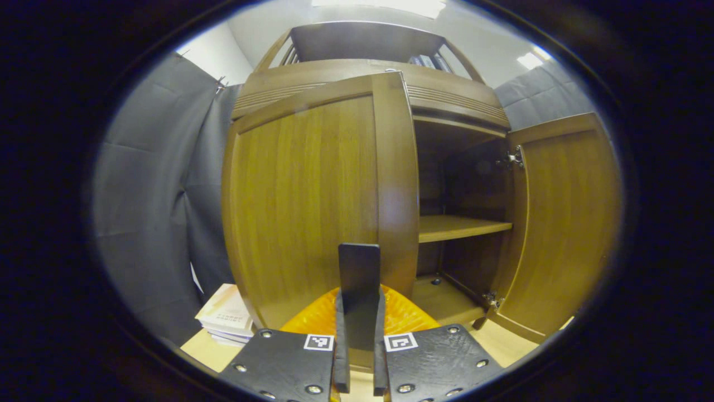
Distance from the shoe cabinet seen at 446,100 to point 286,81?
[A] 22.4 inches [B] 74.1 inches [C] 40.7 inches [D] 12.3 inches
[D]
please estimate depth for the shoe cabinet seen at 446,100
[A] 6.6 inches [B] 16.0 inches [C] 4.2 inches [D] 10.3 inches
[D]
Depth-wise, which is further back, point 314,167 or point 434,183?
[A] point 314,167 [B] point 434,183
[B]
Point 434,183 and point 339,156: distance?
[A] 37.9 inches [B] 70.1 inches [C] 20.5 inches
[C]
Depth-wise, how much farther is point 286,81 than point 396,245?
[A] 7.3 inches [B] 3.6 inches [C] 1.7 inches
[B]
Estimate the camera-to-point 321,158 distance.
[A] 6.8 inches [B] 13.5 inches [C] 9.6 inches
[A]
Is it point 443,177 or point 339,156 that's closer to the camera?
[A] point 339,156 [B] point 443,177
[A]
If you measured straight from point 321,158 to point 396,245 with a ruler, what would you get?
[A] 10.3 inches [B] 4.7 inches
[B]
